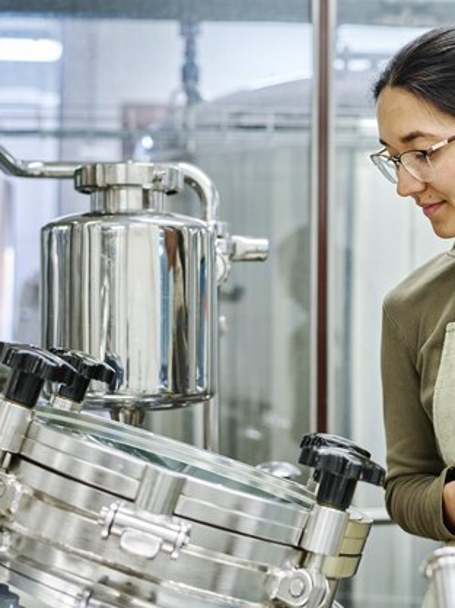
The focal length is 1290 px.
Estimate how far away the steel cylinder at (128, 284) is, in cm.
159.1
